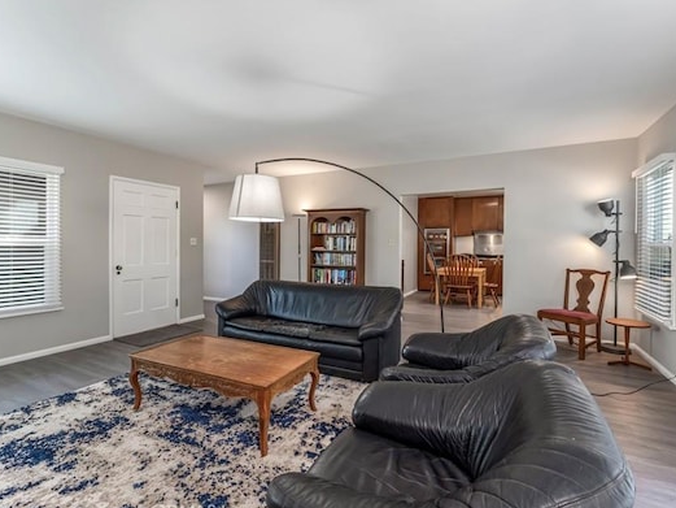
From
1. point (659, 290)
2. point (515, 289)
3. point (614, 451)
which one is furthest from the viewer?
point (515, 289)

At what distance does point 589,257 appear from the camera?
456 centimetres

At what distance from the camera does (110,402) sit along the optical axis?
2.79m

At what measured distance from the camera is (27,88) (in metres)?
2.99

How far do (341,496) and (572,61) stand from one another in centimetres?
302

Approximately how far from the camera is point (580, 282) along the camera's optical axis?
4445mm

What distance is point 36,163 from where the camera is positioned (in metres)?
3.83

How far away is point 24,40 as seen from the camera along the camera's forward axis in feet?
7.45

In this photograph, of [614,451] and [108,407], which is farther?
[108,407]

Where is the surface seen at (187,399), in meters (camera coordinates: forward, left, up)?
(2.87, 1.20, -1.15)

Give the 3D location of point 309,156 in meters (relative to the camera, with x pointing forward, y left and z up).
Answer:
(5.30, 0.43, 1.46)

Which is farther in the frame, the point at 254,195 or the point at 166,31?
the point at 254,195

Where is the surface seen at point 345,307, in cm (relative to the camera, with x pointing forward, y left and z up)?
(390, -8, -57)

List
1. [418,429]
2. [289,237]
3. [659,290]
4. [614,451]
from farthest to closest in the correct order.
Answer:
1. [289,237]
2. [659,290]
3. [418,429]
4. [614,451]

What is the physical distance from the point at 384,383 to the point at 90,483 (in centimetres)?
161

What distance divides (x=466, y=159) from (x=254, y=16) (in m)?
3.98

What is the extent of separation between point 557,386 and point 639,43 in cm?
241

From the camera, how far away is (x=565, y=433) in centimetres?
96

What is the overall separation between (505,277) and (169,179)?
16.7 ft

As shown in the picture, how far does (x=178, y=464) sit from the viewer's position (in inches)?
80.0

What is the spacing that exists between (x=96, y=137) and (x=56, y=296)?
1962 millimetres

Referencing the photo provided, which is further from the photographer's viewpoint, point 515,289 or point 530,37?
point 515,289

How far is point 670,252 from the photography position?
11.0ft
